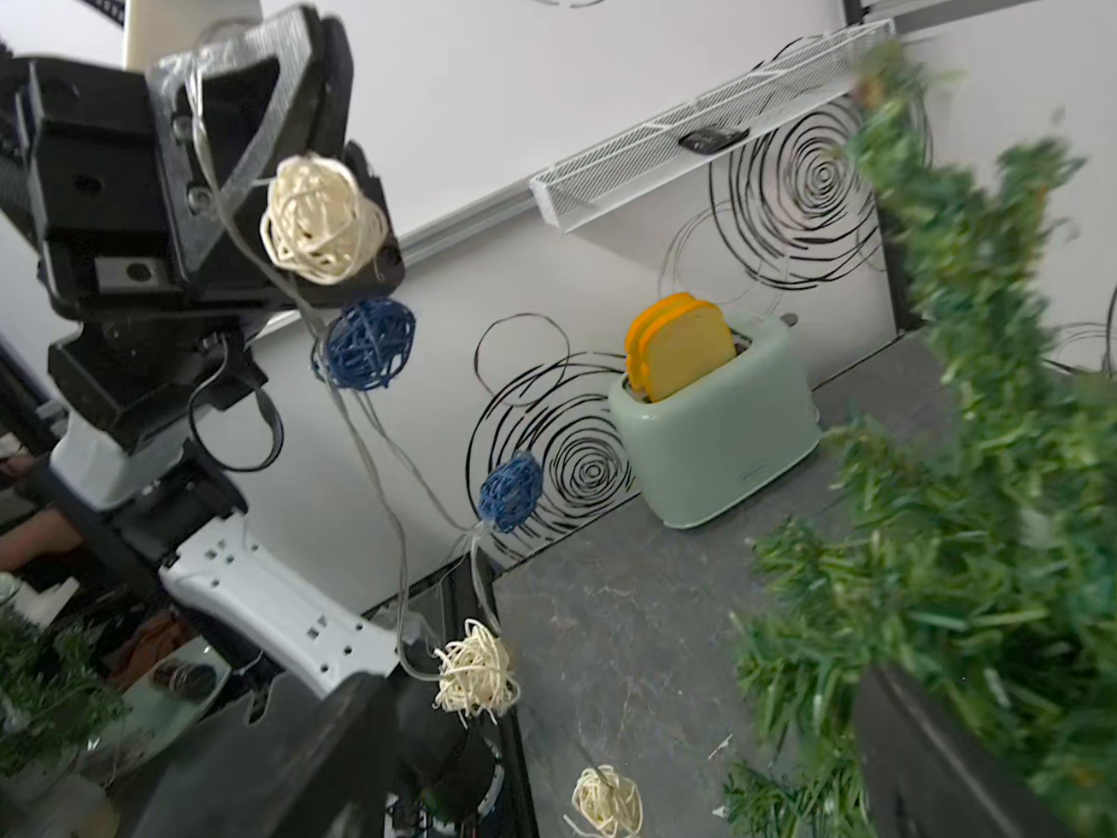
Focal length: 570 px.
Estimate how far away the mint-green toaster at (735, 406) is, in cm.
63.3
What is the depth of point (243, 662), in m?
0.711
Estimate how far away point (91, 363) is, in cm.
26.2
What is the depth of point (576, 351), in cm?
75.9
